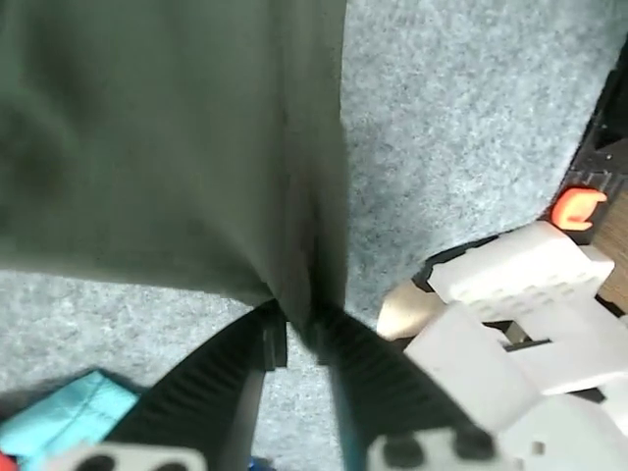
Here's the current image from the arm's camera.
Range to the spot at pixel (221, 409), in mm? 88 millimeters
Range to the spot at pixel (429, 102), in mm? 147 millimeters
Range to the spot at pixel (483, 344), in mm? 171 millimeters
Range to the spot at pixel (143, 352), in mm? 174 millimeters
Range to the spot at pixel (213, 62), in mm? 113 millimeters
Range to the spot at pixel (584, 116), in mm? 163 millimeters
